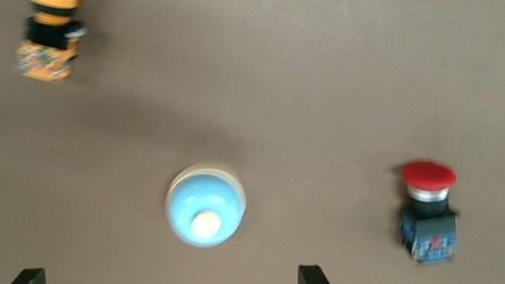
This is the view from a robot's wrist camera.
> Sweeping the red push button at pixel (428, 212) closer to the orange-and-red button at pixel (52, 20): fingers go on which side of the red push button at pixel (428, 212), left or right, in the camera view?
right
> Which direction in the picture, right or left, would the orange-and-red button at pixel (52, 20) travel if it were pushed directly toward the gripper?
right
> Suppose the red push button at pixel (428, 212) stays put and the gripper edges left from the camera's view. Does the gap between them shrink?
no
